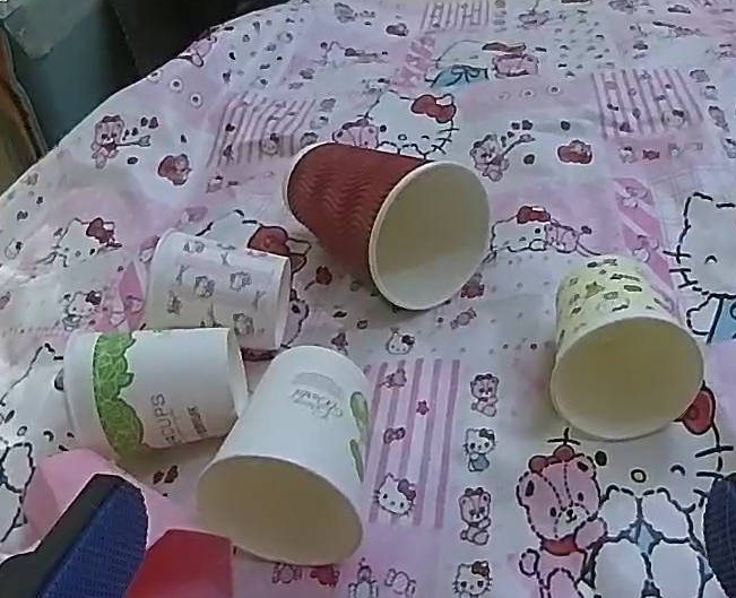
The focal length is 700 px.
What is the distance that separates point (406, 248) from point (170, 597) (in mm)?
221

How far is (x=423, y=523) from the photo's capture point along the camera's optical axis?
0.977ft

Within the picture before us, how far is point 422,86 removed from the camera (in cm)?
61.5

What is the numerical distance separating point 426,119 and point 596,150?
0.495 feet

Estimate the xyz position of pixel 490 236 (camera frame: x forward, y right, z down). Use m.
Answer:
(0.419, 0.074, -0.038)

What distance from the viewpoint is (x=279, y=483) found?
0.26 m

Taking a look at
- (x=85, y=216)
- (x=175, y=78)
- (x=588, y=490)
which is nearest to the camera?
(x=588, y=490)

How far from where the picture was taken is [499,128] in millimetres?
539

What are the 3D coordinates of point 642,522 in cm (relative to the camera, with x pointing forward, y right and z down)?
(27.3, 11.7, 9.8)

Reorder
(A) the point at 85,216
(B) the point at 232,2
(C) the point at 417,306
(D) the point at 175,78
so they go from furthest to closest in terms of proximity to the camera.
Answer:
(B) the point at 232,2, (D) the point at 175,78, (A) the point at 85,216, (C) the point at 417,306

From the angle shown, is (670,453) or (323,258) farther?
(323,258)

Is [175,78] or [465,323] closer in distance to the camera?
[465,323]

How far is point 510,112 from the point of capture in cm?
55.2

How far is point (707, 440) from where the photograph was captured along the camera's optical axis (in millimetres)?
294

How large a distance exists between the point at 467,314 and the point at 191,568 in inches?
8.35

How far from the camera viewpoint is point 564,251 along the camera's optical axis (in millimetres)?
416

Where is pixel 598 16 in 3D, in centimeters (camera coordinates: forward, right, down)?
(70.0, 25.3, -31.5)

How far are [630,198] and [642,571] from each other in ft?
0.88

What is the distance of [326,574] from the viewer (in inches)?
11.29

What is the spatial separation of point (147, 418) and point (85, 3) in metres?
0.49

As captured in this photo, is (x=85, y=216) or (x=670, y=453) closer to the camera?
(x=670, y=453)

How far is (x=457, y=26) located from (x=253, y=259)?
0.51 m

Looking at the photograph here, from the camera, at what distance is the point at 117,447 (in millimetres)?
323
